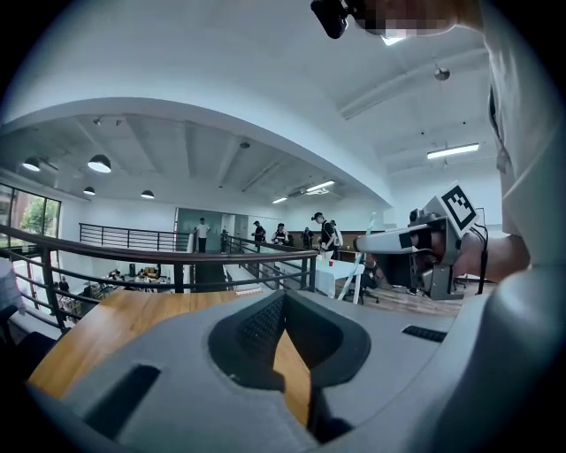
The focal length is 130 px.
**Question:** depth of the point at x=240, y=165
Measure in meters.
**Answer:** ~4.67 meters

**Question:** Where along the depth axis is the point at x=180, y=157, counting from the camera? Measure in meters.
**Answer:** ~3.79 meters

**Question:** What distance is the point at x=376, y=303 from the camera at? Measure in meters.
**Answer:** ~1.98 meters

